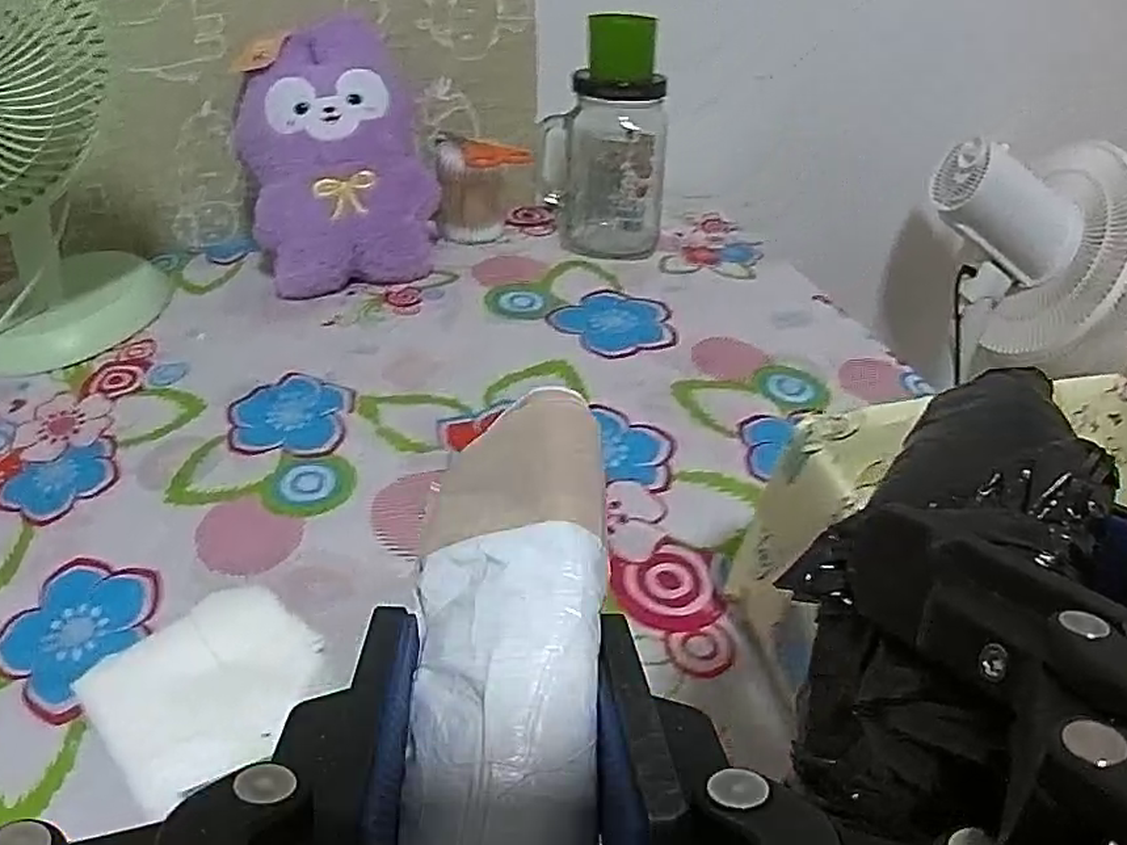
Q: If a robot asked for the item further left, in the camera's view, chose wrongly, which did it take, the green lid or the purple plush?
A: The green lid.
Q: Which side edge of the image is the green lid not nearer to than the purple plush, left or right?
A: Left.
